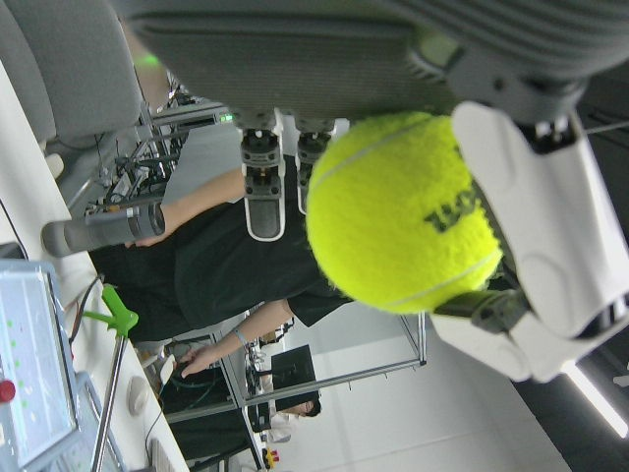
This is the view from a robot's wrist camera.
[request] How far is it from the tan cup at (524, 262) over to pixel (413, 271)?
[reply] I can't spot any tan cup.
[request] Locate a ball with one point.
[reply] (400, 211)
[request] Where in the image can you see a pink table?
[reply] This image doesn't seem to have a pink table in it.
